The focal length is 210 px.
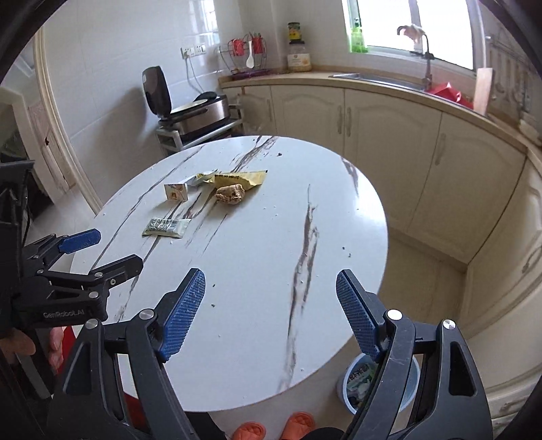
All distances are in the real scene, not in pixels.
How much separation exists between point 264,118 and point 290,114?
0.171 m

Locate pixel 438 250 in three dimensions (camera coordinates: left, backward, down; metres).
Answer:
(-0.790, -0.730, 0.149)

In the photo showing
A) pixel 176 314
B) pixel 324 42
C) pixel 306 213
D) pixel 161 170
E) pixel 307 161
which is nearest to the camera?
pixel 176 314

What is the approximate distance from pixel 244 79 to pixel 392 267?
1.198 metres

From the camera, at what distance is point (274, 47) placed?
0.956 m

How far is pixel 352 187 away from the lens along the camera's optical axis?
0.262 meters

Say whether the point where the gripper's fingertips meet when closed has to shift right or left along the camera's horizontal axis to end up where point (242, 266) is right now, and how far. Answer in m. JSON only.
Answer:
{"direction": "left", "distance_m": 0.026}

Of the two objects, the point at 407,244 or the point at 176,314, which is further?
the point at 407,244

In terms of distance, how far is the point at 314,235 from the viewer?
213mm

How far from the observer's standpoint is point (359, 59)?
0.851 meters

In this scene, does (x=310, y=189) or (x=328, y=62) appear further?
(x=328, y=62)

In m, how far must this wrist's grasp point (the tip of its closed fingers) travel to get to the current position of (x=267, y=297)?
0.052

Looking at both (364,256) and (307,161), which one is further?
(307,161)

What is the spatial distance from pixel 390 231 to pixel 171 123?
1.110 metres

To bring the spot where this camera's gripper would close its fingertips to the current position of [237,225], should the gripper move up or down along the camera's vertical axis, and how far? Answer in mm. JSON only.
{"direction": "up", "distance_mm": 29}

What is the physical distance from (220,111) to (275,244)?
847 mm

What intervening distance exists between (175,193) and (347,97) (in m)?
0.707

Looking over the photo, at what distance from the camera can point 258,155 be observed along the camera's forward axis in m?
0.367

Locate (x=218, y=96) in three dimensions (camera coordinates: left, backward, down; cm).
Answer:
(22.5, -81.6, -55.1)

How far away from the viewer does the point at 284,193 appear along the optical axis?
27.2cm

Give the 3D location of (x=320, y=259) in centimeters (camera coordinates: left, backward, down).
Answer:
(-4.9, -19.0, 3.8)

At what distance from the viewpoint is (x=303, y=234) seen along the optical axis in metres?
0.216

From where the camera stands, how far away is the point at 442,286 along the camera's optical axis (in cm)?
66.8

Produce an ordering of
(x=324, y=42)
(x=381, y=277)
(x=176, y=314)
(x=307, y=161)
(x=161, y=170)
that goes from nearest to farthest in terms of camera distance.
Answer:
(x=176, y=314) → (x=381, y=277) → (x=307, y=161) → (x=161, y=170) → (x=324, y=42)

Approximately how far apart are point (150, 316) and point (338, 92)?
856 mm

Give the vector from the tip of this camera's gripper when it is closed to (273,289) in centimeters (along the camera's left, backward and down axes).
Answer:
(-0.3, -4.7, 2.5)

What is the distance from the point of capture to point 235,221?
0.245m
